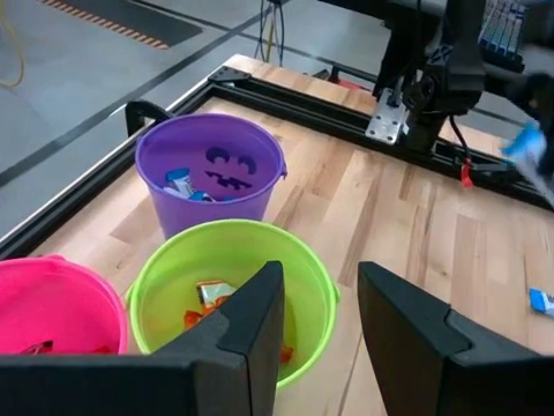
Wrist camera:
Any idea how far the spot at pixel (x=159, y=131) is from the spot at pixel (x=207, y=348) in m? Use a full sentence. Taking depth into account, the spot at pixel (x=159, y=131) and the spot at pixel (x=207, y=348) are 0.38 m apart.
I need to know which is nearer the camera, the spot at pixel (x=159, y=131) or the spot at pixel (x=21, y=34). Use a full sentence. From the camera's viewpoint, the closer of the spot at pixel (x=159, y=131) and the spot at pixel (x=21, y=34) is the spot at pixel (x=159, y=131).
Please compute the straight-line distance between the spot at pixel (x=21, y=34) and the spot at pixel (x=75, y=205). [m] Use a full sentence. The straight-line distance between the spot at pixel (x=21, y=34) and the spot at pixel (x=75, y=205) is 2.83 m.
Find the distance between the spot at pixel (x=187, y=47) and the spot at pixel (x=470, y=249). [m] Use a full sentence. A string stretched from the spot at pixel (x=187, y=47) to the spot at pixel (x=470, y=249) would measure 2.71 m.
How far does the spot at pixel (x=75, y=205) lie from the point of view of this shot in m? Use a full sentence. The spot at pixel (x=75, y=205) has a depth from the camera of 0.45 m.
Between the spot at pixel (x=207, y=348) and the spot at pixel (x=187, y=47), how much farther out is the latter in m? Use a full sentence. Along the optical axis, the spot at pixel (x=187, y=47) is offset behind the spot at pixel (x=207, y=348) by 2.68 m.
Estimate the distance between the camera and the spot at pixel (x=470, y=249). [m] Use a full sentence. Seen from the camera, the spot at pixel (x=470, y=249) lies at a depth of 0.50 m.
From the camera, how far is the spot at pixel (x=468, y=242) in m? Use a full sentence. From where the picture was taken, the spot at pixel (x=468, y=242) is about 0.50 m away.
